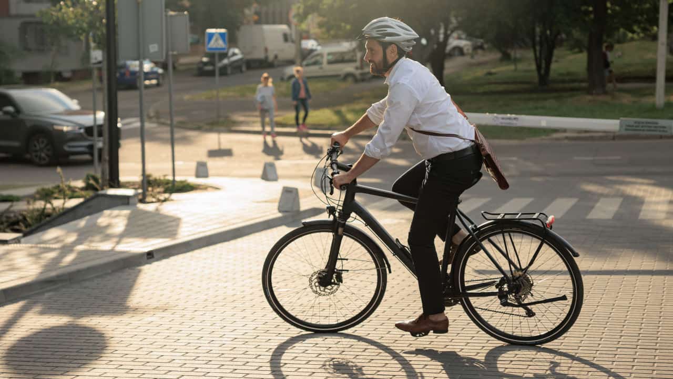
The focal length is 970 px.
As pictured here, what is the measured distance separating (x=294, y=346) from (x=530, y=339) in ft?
4.58

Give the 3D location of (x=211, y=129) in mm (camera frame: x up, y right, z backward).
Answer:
(1733, -3610, -27812)

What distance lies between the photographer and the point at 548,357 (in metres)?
5.43

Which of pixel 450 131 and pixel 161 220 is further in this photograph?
pixel 161 220

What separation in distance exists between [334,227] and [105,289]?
250 centimetres

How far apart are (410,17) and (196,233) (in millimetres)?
25032

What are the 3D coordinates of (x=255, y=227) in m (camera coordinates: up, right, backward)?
(-0.41, -0.88, -10.41)

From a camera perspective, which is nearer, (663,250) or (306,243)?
(306,243)

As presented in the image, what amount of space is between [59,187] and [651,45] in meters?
53.1

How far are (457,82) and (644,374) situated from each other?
131ft

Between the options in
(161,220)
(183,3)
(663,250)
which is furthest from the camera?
(183,3)

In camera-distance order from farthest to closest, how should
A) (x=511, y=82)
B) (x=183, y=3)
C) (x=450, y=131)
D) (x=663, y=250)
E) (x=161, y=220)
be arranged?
(x=183, y=3), (x=511, y=82), (x=161, y=220), (x=663, y=250), (x=450, y=131)

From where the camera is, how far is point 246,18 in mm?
76500

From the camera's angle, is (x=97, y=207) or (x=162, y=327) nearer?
(x=162, y=327)

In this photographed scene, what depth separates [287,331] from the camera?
611cm

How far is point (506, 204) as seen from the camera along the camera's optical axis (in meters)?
12.0

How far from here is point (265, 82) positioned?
25.5 metres

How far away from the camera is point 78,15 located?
1509 centimetres

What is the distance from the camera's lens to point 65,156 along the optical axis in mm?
20188

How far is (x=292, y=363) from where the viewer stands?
17.6 ft

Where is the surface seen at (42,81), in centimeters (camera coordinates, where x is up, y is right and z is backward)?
(573, -1568, -5150)

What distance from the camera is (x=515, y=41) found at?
4731 cm

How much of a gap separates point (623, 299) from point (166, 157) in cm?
1576
